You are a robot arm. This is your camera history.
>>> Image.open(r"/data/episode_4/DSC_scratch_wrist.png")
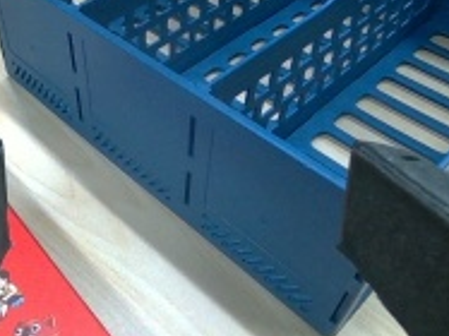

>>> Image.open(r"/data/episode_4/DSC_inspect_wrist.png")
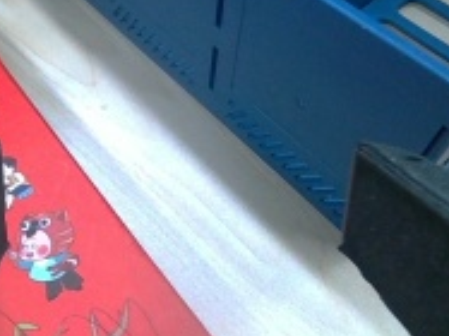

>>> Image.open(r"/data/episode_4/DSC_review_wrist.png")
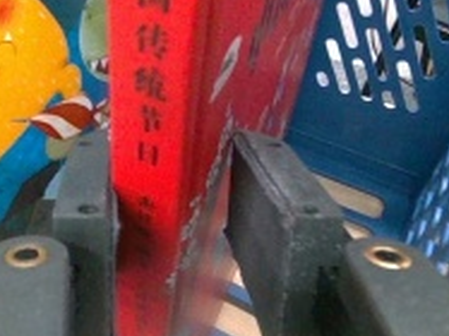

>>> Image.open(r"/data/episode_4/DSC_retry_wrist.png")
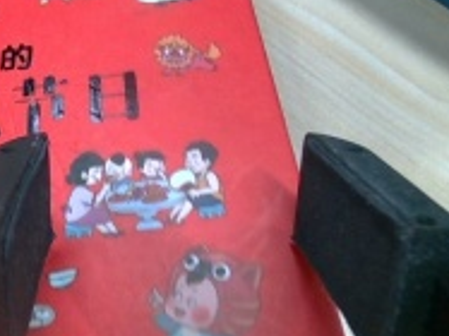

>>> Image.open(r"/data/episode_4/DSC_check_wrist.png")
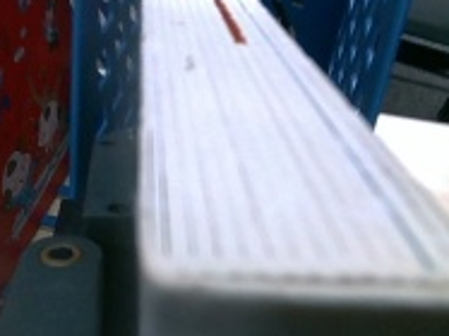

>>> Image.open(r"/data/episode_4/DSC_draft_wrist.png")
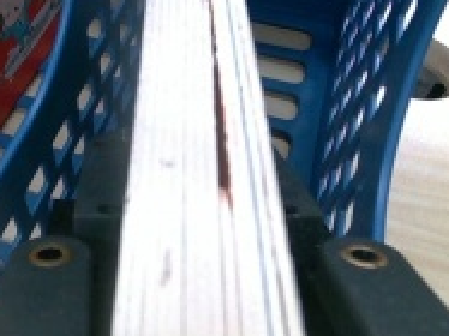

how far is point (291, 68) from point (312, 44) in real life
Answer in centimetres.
Around 2.0 cm
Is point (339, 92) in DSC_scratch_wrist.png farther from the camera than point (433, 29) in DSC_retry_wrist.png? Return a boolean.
True
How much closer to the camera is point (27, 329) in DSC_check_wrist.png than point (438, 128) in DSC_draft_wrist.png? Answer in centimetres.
19.5 cm
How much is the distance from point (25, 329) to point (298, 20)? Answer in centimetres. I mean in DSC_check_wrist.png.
Around 21.7 cm
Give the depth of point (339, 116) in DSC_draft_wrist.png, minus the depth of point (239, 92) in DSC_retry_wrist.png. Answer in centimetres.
8.4 cm
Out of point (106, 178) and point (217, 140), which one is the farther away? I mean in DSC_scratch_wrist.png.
Point (106, 178)
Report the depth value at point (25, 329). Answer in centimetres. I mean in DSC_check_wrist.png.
Around 6.4 cm
